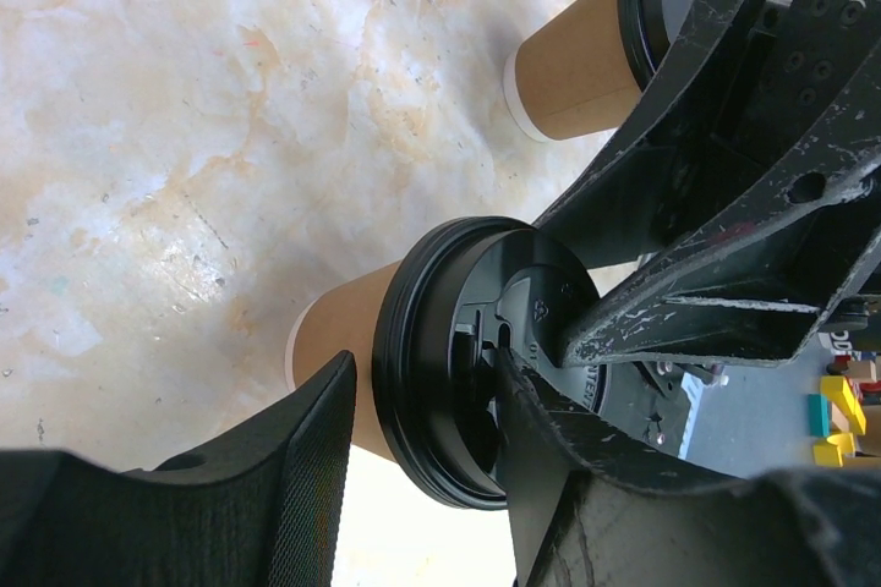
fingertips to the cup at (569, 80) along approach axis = 197 mm
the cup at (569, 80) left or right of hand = Right
